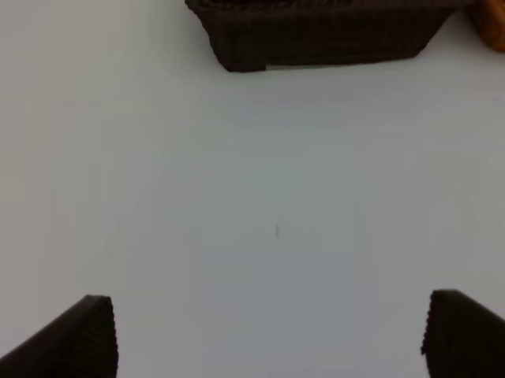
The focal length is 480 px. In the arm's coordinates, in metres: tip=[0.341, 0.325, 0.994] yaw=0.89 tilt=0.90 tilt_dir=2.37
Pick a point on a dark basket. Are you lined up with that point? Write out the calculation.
Dark basket: pixel (255, 35)
Where the gripper would land, going straight down: below the image
Offset right in the image ~ 0.023 m
Offset up in the image ~ 0.337 m
Image right, in the arm's axes = (cos(yaw), sin(yaw)) = (cos(0.89), sin(0.89)) = (0.629, 0.777)
Image up, in the arm's axes = (-sin(yaw), cos(yaw)) = (-0.777, 0.629)
Move = offset right * image right + offset up * image up = 0.023 * (0.629, 0.777) + 0.337 * (-0.777, 0.629) = (-0.247, 0.230) m
New position = tip + move = (0.341, 0.325) + (-0.247, 0.230) = (0.094, 0.555) m
Length of the move = sqrt((-0.247)**2 + 0.230**2) = 0.338 m
Lined up (within 0.02 m)? 0.338 >= 0.02, so no
